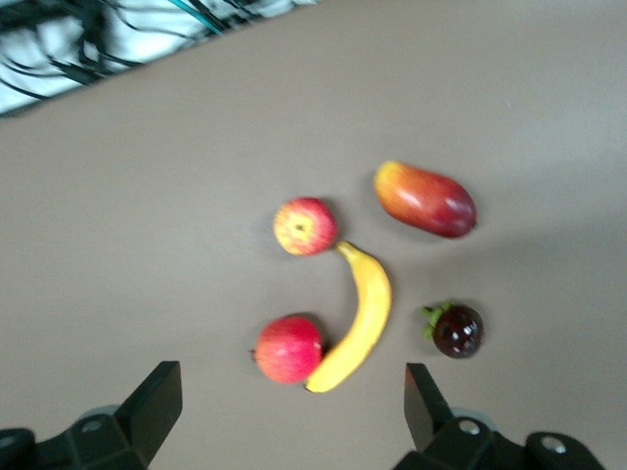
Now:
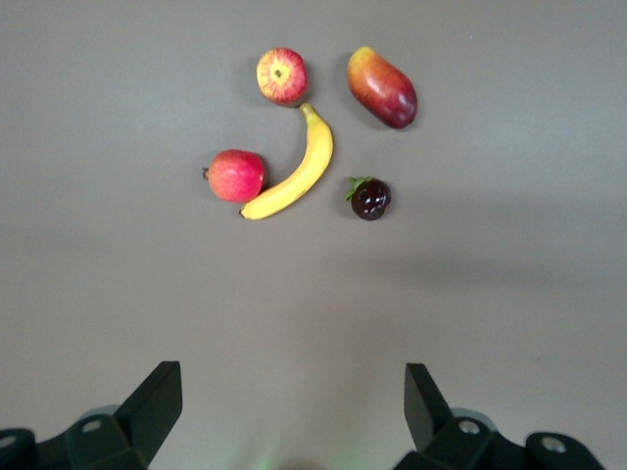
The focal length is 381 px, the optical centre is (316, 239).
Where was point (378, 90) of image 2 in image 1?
[420, 205]
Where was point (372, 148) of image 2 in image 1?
[436, 265]
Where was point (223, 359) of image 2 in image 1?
out of view
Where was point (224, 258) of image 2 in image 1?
[304, 441]
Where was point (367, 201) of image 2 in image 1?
[454, 336]
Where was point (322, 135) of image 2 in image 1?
[372, 272]
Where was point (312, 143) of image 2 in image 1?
[363, 285]
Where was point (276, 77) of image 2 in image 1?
[299, 232]
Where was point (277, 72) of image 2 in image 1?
[298, 227]
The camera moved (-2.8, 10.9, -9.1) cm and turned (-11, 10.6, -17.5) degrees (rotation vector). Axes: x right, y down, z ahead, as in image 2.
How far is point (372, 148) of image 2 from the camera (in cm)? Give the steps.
In image 1: (436, 265)
Lens distortion: small
With the camera's turn undone = (436, 265) rotated by (11, -10.6, 17.5) degrees = (361, 216)
Parallax in y = 216 - 148 = 68 px
Pixels from centre = 216 - 239 = -23 px
Depth = (focal length · move down - pixels from centre · move ahead) / parallax = (381 · 10.9 - (-23) · (-9.1)) / 68 = (4152.9 - 209.3) / 68 = 3943.6 / 68 = 58.0 cm
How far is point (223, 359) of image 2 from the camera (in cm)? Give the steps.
In image 1: out of view, so can't triangulate
Depth by eye ≈ 65.8 cm
